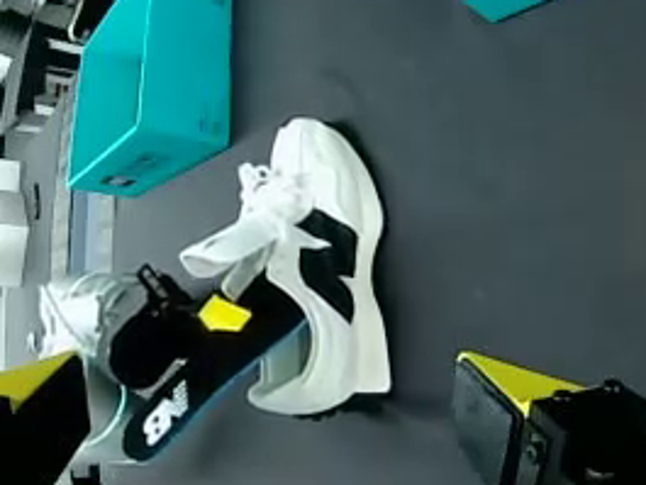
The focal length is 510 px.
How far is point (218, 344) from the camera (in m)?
0.409
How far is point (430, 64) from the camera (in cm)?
44.8
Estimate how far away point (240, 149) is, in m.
0.693
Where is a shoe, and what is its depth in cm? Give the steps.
Location: (313, 220)
Opposite edges: (250, 166), (361, 391)
Span in the image = √((361 − 250)² + (391 − 166)²) = 251 px
Physical span ≈ 23.9 cm
Depth = focal length × physical span / span in the image = 510 × 23.9 / 251 = 48.6 cm
